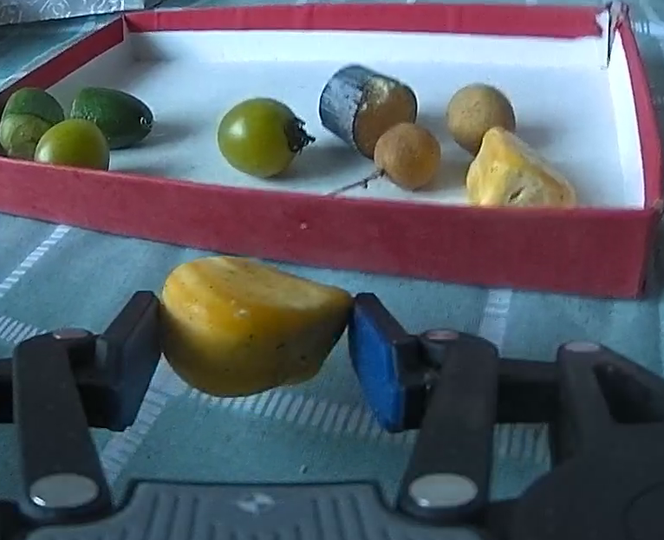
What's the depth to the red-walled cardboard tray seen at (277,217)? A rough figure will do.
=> 214 millimeters.
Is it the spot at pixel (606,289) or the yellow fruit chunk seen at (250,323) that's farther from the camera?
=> The spot at pixel (606,289).
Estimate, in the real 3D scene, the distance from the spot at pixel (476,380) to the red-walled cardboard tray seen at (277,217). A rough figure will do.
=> 137 millimeters.
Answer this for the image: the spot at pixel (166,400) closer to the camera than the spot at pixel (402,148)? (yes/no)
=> Yes.
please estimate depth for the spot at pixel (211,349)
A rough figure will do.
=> 128 millimeters.
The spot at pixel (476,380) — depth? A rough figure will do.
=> 87 millimeters.
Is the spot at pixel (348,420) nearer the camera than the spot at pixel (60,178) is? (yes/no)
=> Yes.
